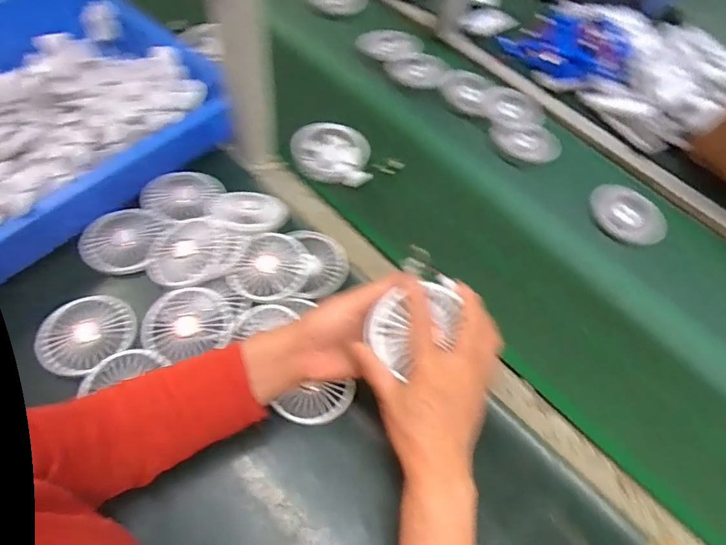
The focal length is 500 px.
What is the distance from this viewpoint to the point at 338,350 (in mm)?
438

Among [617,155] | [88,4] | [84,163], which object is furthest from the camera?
[617,155]

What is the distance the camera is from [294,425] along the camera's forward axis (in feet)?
1.665

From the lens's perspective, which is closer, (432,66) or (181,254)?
(181,254)

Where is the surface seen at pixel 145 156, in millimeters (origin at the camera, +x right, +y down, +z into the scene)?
(-250, -133, 573)

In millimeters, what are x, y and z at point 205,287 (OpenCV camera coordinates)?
(-174, 17, 550)

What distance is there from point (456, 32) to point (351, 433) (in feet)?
2.371

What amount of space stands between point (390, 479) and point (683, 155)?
0.657m

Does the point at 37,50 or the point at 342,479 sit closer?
the point at 342,479

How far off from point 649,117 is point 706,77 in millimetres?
108

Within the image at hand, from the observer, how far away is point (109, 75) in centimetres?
63.4

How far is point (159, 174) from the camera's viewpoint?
62.1 centimetres

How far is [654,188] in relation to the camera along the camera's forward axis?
74.4cm

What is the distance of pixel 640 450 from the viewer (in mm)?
567

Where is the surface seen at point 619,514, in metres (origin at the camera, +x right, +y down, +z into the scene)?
(0.248, 0.234, 0.482)

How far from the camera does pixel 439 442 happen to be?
398 millimetres

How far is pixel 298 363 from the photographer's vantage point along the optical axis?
44.0cm

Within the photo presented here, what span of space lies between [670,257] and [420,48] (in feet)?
1.686

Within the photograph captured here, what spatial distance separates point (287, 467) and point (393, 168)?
420 millimetres

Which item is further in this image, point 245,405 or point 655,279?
point 655,279

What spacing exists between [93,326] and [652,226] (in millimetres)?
722

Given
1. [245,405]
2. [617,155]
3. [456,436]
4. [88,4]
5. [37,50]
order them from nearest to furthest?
1. [456,436]
2. [245,405]
3. [37,50]
4. [88,4]
5. [617,155]

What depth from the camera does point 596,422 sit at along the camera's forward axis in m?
0.588
